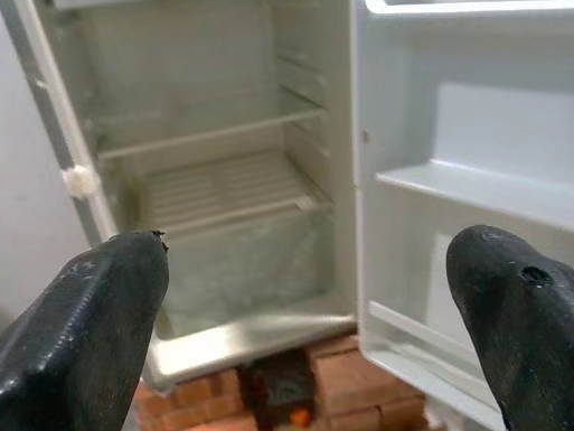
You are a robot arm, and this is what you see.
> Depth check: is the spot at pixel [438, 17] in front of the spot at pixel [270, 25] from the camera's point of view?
Yep.
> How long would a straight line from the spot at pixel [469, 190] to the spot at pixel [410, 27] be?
19.7 centimeters.
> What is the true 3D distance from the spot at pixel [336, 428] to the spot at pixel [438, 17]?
71.0 centimeters.
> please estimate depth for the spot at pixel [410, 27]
51.0 centimeters.
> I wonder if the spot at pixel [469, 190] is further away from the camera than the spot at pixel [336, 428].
Nope.
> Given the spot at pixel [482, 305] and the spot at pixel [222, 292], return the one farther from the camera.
The spot at pixel [222, 292].
